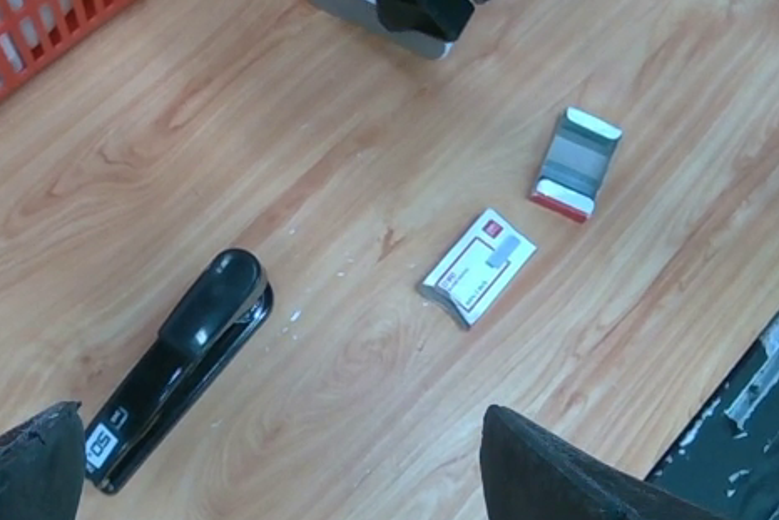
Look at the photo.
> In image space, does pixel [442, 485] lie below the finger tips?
Yes.
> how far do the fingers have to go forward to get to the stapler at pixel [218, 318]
~6.3 in.
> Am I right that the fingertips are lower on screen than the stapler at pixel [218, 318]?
Yes.
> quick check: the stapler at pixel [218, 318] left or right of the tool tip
Left.
